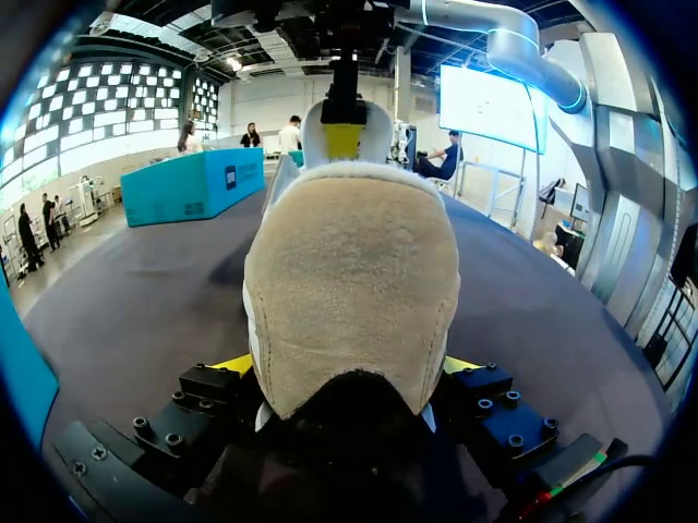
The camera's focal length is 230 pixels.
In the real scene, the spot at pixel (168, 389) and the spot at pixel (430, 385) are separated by 15 cm, point to point.
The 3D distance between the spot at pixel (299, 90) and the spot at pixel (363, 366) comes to 681 cm.
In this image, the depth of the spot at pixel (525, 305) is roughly 19 cm.
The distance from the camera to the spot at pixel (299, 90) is 477 cm.
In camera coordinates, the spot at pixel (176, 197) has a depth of 37 cm.
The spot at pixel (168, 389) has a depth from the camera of 10 cm.
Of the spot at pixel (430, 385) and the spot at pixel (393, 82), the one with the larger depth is the spot at pixel (393, 82).
